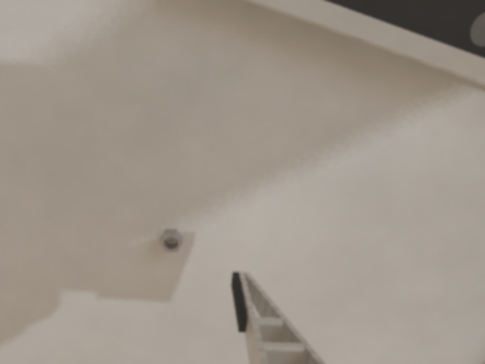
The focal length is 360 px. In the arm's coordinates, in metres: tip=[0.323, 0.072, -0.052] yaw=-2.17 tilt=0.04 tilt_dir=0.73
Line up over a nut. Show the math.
Nut: pixel (166, 244)
Going straight down, the gripper lands at: (138, 215)
Error right in the picture ≈ 0.014 m
Error up in the picture ≈ -0.013 m
Picture right, in the arm's axes = (cos(yaw), sin(yaw)) = (cos(-2.17), sin(-2.17)) = (-0.564, -0.826)
Picture up, in the arm's axes = (-sin(yaw), cos(yaw)) = (0.826, -0.564)
Move = error right × picture right + error up × picture up = 0.014 × (-0.564, -0.826) + (-0.013) × (0.826, -0.564) = (-0.019, -0.004) m
Target = tip + move = (0.323, 0.072) + (-0.019, -0.004) = (0.304, 0.068) m
Length of the move = √((-0.019)² + (-0.004)²) = 0.019 m
Lined up to begin with (within 0.02 m)? 0.019 < 0.02, so yes
